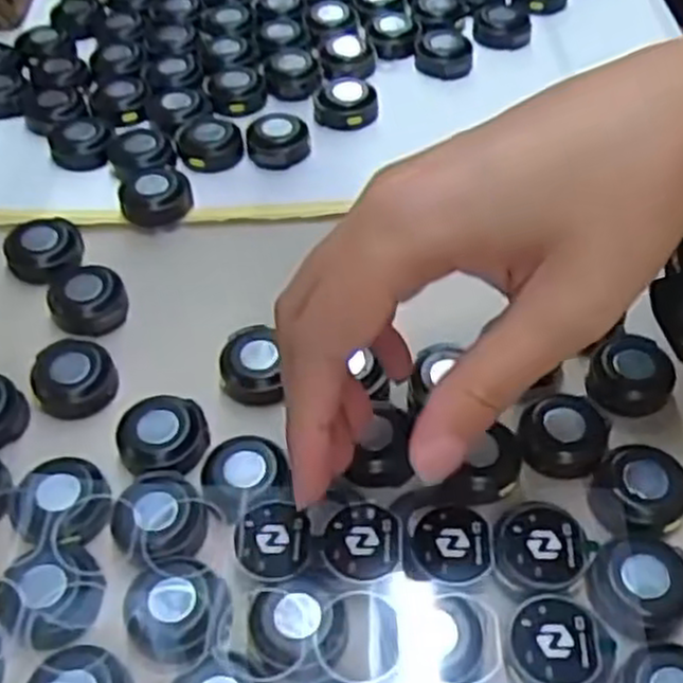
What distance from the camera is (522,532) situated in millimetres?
249

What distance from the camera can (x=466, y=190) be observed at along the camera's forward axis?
0.633 feet

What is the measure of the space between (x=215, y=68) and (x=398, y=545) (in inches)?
10.83

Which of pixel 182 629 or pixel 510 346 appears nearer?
pixel 510 346

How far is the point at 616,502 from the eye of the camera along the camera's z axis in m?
0.253

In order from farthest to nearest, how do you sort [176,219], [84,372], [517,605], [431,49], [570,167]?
1. [431,49]
2. [176,219]
3. [84,372]
4. [517,605]
5. [570,167]

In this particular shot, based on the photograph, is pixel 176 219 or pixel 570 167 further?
pixel 176 219

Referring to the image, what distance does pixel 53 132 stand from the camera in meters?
0.381

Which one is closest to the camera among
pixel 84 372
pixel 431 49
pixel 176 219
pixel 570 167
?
pixel 570 167

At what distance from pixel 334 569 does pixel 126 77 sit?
0.927 feet

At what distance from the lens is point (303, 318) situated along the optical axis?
21.3 cm

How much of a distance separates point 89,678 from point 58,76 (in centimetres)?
30.2

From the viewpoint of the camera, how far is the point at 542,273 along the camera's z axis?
0.665 ft

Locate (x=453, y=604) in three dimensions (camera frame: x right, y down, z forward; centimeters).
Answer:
(3.3, 7.6, 23.7)

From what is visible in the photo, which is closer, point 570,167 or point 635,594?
point 570,167

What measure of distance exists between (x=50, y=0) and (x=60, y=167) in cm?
15.2

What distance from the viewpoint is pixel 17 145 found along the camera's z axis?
0.393 meters

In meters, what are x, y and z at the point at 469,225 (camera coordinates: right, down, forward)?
(0.030, -0.027, 0.195)

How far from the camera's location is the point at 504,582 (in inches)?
9.41

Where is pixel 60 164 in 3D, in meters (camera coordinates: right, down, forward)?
(-0.128, -0.081, 0.379)

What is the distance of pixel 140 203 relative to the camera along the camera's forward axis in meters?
0.352

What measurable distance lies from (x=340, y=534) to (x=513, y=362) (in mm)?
80

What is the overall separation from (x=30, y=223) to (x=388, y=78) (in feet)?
0.626
